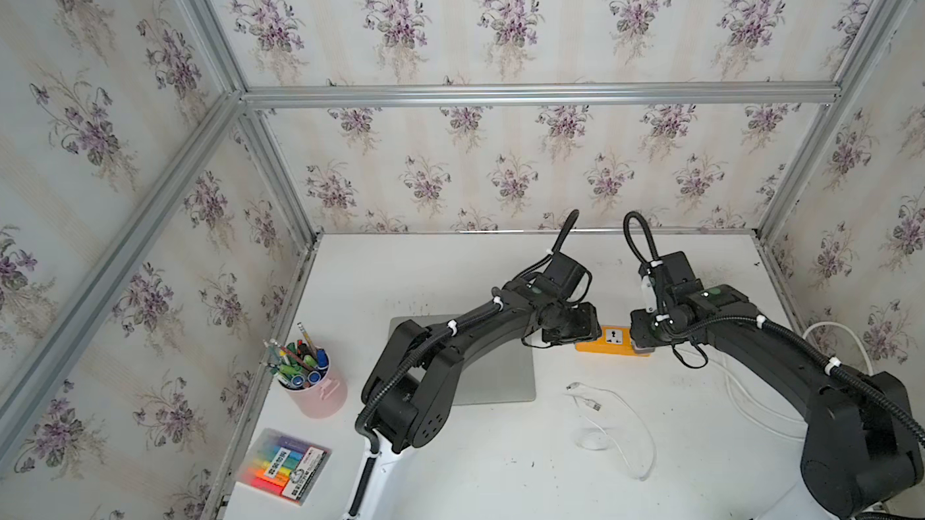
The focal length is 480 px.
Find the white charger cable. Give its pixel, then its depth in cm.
(599, 406), 92.3 cm
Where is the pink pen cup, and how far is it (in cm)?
(304, 369), 83.8 cm
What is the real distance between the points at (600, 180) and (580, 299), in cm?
44.5
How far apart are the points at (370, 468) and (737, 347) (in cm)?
47.0
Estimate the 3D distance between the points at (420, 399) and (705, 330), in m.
0.373
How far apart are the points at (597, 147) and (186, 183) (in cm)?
79.0
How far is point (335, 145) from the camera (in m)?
1.055
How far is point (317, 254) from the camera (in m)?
1.184
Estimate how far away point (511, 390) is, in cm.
93.7
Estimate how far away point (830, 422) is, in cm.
45.5
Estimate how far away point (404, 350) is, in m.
0.563
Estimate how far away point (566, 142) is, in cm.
108.7
